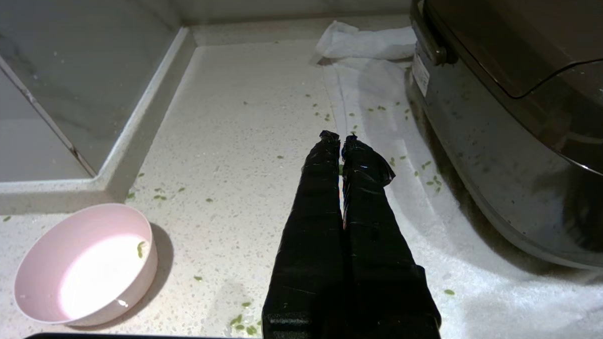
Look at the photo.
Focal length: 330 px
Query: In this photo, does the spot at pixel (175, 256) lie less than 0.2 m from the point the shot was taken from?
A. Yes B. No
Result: B
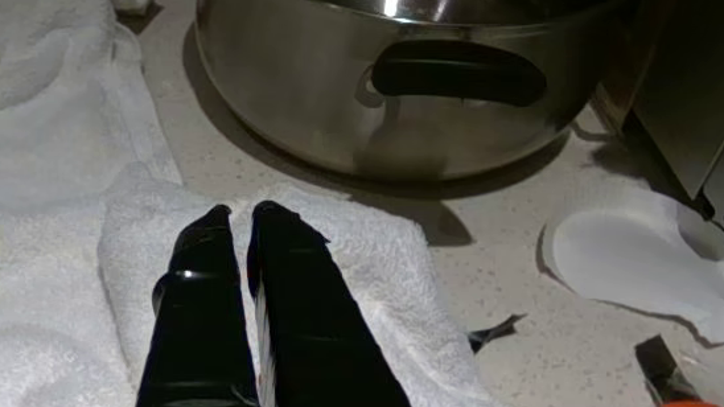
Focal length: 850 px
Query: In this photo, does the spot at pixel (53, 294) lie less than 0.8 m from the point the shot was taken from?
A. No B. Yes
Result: B
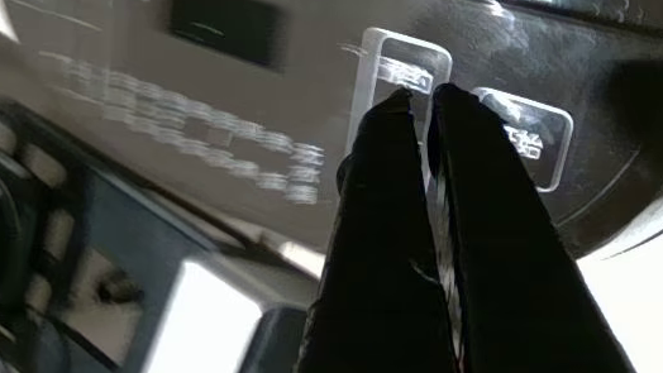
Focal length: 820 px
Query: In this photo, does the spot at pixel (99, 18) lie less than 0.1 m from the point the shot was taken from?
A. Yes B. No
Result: B
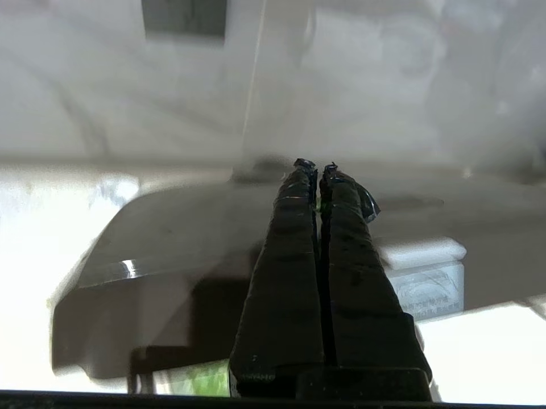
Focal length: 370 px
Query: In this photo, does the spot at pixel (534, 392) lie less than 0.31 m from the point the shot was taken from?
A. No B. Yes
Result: A
